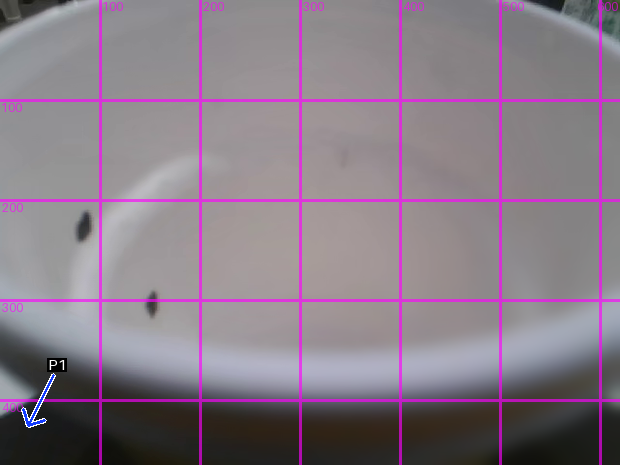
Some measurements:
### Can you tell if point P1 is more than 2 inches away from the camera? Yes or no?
Yes

